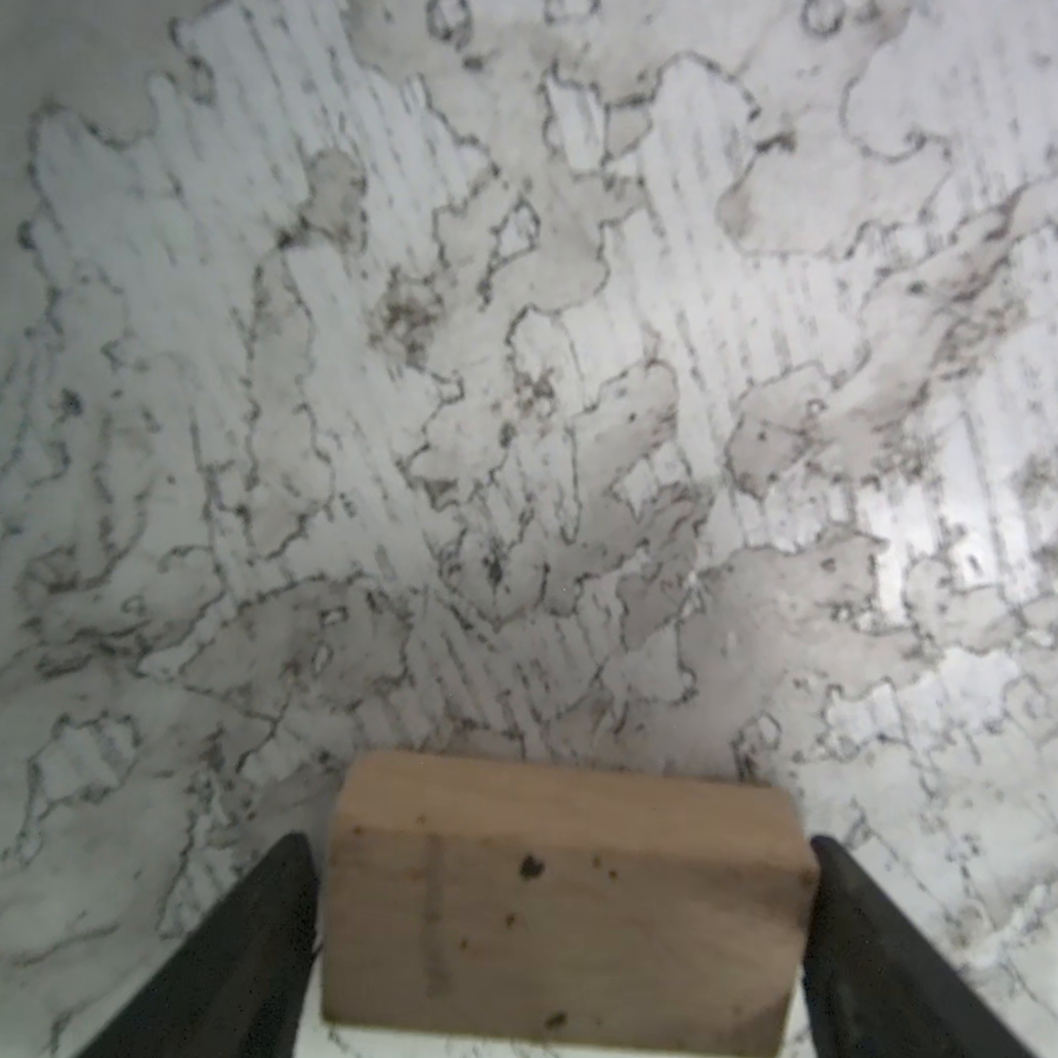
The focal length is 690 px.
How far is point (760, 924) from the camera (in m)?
0.085
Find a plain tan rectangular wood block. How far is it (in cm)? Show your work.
Position in the image: (541, 904)
Edge pixels: (325, 883), (807, 928)
Size in the image = √((807 − 325)² + (928 − 883)²) = 484 px
Physical size ≈ 5.9 cm
Depth = focal length × physical size ÷ size in the image = 690 × 5.9 ÷ 484 = 8.4 cm
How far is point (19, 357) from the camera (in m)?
0.085
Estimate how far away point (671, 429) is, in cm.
8.7
